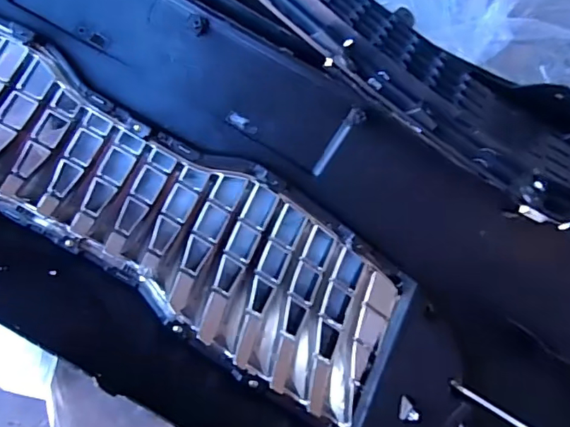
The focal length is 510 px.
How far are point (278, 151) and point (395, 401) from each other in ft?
0.93

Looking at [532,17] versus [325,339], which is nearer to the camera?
[325,339]

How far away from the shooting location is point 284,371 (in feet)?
1.76

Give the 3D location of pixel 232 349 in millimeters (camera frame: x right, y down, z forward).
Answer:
(-58, 140, 533)

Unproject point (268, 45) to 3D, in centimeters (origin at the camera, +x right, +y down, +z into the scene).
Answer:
(-2.1, -18.5, 55.6)

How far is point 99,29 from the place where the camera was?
0.53 metres

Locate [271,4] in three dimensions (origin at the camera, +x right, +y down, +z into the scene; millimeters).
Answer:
(-15, -202, 490)

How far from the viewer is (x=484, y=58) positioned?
62.5 cm

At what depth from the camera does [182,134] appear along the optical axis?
567 millimetres

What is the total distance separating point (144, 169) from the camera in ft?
1.75

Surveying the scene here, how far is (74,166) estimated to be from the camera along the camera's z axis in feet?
1.67

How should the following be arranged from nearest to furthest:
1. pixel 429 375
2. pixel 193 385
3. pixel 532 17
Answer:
1. pixel 193 385
2. pixel 429 375
3. pixel 532 17

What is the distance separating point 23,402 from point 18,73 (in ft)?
1.16

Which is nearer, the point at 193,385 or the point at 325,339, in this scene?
the point at 193,385

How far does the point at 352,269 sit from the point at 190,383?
0.702 ft

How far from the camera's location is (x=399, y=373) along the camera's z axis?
21.89 inches

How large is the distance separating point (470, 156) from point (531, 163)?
6.1 centimetres

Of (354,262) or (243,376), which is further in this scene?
(354,262)

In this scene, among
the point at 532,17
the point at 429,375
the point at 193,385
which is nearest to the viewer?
the point at 193,385

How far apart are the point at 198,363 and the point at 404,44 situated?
1.275ft

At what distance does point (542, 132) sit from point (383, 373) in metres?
0.30

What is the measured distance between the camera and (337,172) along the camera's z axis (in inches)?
23.56

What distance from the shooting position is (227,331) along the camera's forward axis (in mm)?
552
